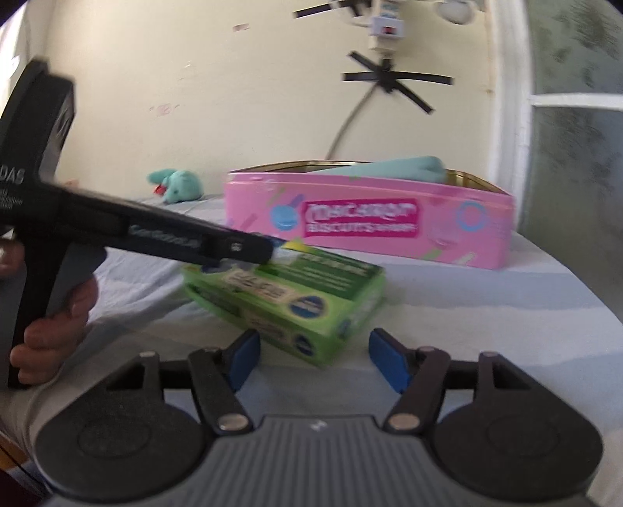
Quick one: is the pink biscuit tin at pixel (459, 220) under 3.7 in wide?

Yes.

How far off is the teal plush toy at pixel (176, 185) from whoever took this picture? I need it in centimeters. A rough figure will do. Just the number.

50

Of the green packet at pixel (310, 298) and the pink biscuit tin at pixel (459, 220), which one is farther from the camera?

pink biscuit tin

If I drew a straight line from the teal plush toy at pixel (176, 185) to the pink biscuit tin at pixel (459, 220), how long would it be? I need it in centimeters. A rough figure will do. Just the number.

50

